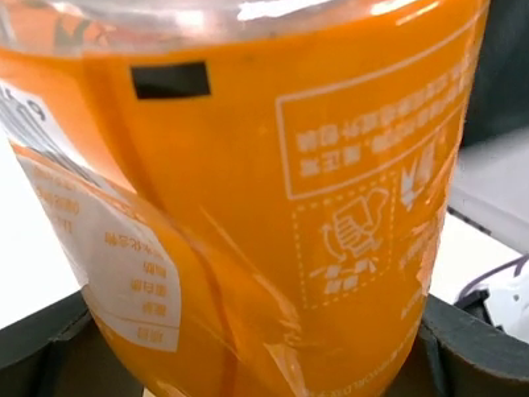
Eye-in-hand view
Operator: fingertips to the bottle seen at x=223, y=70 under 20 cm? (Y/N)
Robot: Y.
